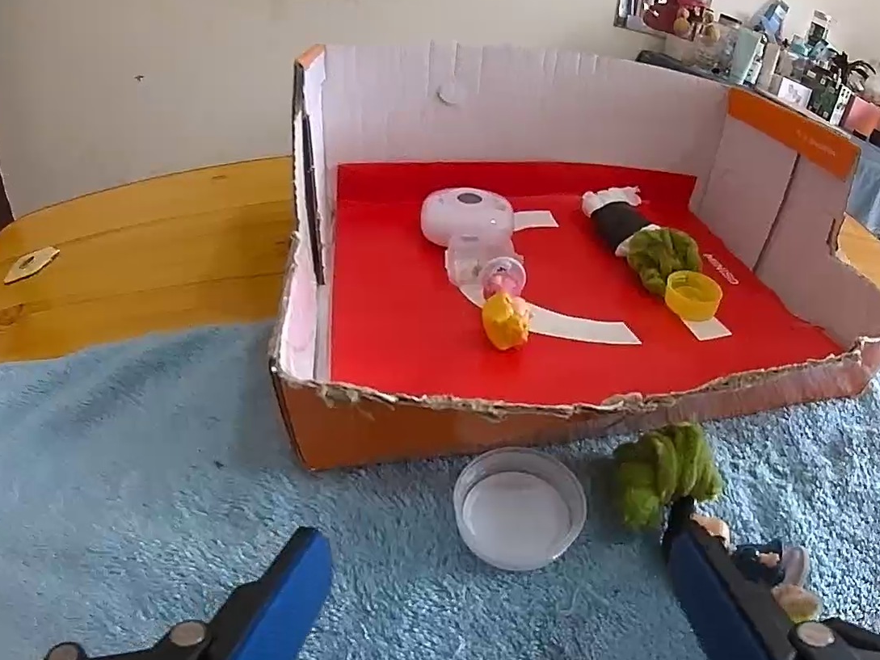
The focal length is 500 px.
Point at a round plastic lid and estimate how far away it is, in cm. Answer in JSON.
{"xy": [520, 504], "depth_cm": 15.8}
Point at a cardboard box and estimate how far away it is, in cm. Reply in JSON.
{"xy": [771, 173], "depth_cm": 26.4}
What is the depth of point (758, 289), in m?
0.272
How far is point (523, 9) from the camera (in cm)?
95.8
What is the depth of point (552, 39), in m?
1.038
